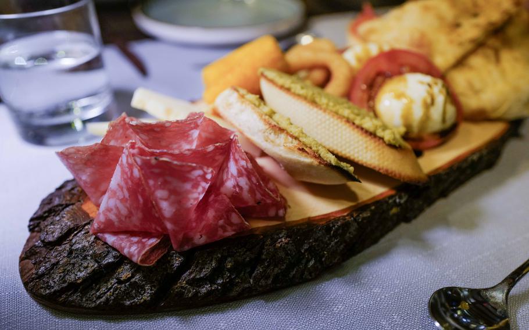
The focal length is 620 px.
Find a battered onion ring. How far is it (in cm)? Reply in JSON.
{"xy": [321, 61], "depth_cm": 44.5}
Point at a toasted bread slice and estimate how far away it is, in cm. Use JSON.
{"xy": [342, 126], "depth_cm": 36.1}
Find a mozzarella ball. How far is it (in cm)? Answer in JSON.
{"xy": [415, 104], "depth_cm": 39.1}
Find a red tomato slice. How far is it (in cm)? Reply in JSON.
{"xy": [397, 68], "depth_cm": 42.4}
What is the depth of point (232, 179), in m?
0.323
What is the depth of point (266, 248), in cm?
32.9
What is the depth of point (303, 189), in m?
0.359
